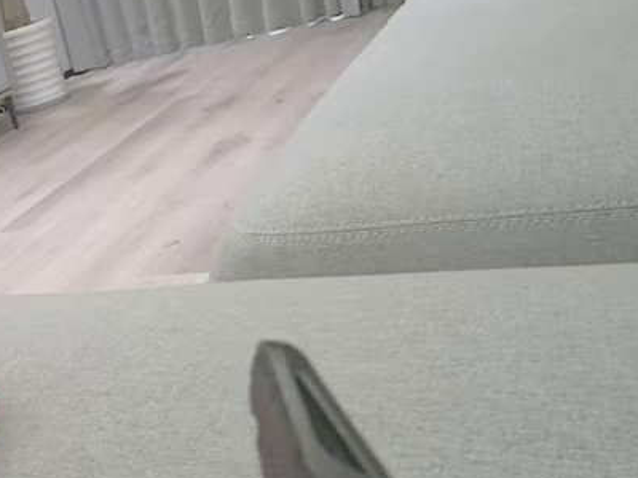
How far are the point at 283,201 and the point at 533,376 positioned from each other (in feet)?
1.241

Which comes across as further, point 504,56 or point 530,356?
point 504,56

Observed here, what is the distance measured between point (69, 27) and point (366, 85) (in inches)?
142.71

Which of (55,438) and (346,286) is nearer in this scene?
(55,438)

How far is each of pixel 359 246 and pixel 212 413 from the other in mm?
310

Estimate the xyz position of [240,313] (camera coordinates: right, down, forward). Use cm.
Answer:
(-4.2, 4.0, 43.8)

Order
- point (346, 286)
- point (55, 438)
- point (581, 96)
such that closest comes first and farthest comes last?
point (55, 438) → point (346, 286) → point (581, 96)

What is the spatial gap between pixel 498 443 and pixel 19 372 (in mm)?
246

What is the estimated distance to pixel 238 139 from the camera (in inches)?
88.01

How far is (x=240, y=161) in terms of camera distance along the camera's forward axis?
202.9 centimetres

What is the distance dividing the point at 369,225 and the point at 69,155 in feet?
6.790

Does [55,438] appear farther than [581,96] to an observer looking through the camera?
No

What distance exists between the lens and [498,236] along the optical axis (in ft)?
1.972

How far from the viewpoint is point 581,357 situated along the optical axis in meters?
0.338

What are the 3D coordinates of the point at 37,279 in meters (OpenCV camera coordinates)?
(-0.566, 0.078, 1.543)

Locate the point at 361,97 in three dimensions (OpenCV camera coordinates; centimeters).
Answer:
(3.8, -14.3, 86.6)

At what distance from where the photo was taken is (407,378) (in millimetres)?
337

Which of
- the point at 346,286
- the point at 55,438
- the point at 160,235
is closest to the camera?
the point at 55,438

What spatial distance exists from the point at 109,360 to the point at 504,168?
349 millimetres

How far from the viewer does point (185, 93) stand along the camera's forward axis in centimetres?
303.4

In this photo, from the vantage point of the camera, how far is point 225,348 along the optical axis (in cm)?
39.4

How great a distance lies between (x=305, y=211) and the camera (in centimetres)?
65.9

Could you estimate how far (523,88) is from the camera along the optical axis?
0.740 metres
